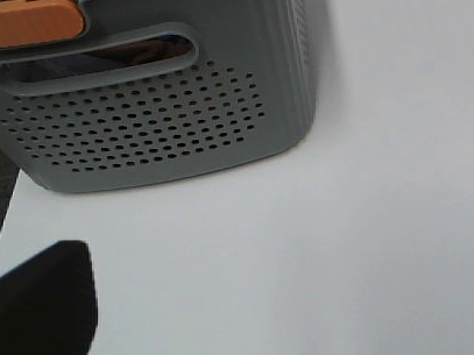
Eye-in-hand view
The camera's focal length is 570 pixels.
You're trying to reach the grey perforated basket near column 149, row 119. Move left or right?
Left.
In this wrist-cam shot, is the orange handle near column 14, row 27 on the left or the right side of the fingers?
Left.
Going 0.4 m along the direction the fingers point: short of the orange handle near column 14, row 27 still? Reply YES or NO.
NO.
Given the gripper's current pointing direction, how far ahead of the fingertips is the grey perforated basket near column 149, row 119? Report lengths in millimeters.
Roughly 262 mm.
